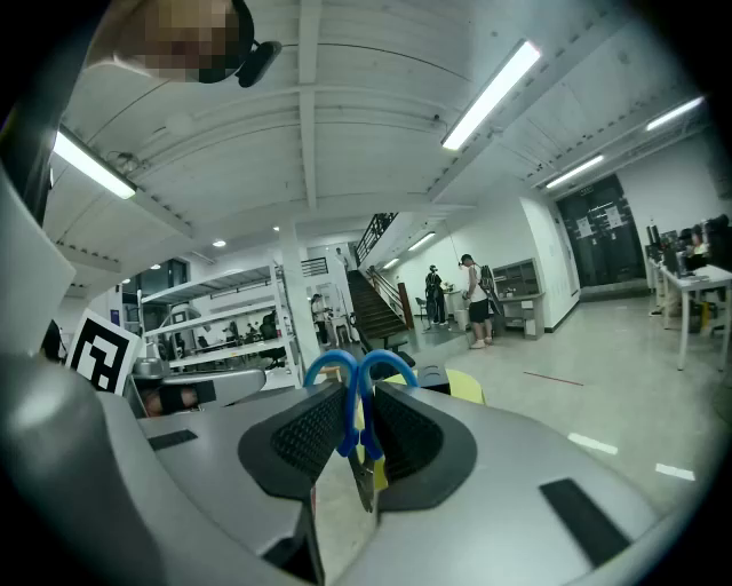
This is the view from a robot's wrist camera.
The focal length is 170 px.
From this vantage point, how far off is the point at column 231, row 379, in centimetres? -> 12.8 centimetres
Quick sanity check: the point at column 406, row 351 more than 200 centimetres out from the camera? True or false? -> true
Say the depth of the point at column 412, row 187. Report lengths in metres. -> 2.328 metres
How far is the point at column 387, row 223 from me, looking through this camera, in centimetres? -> 434.5 centimetres
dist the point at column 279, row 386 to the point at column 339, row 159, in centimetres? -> 239.2 centimetres
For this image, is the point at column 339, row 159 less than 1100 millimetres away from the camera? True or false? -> false
